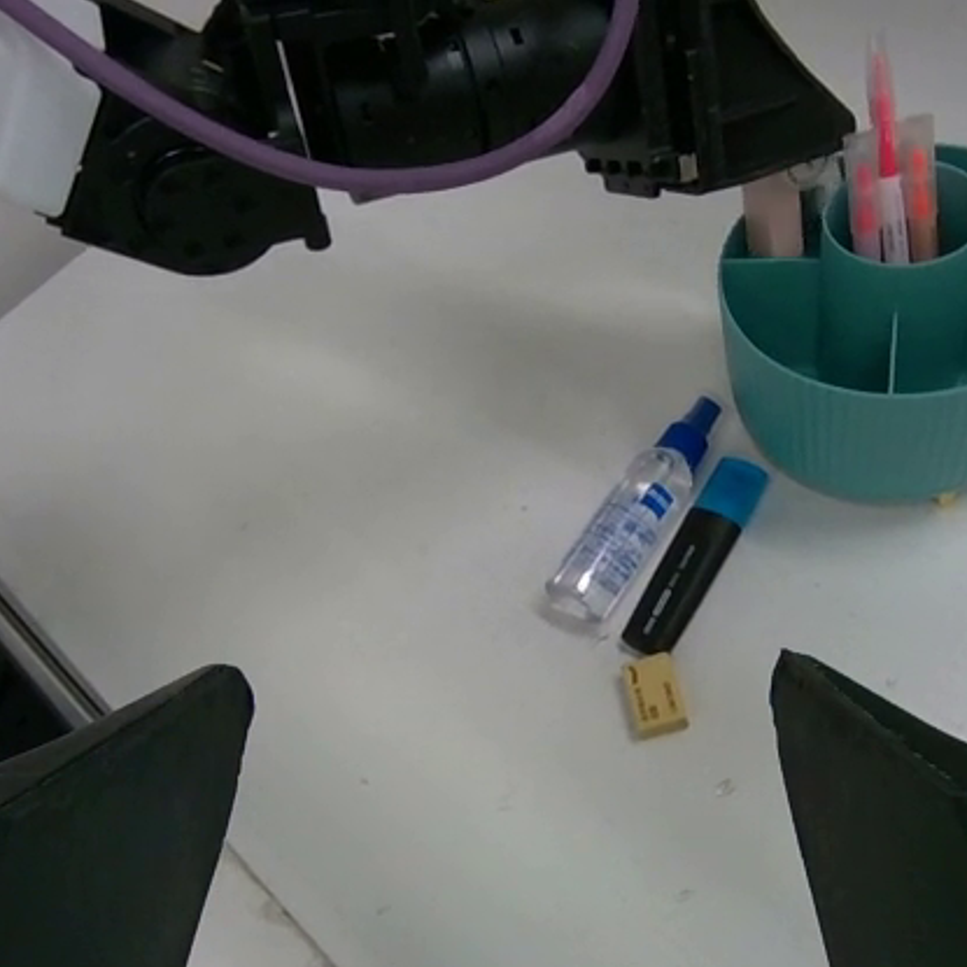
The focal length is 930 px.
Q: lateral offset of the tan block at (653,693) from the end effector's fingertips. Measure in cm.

Probably 5.4 centimeters right.

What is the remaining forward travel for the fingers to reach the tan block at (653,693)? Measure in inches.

Still 5.1 inches.

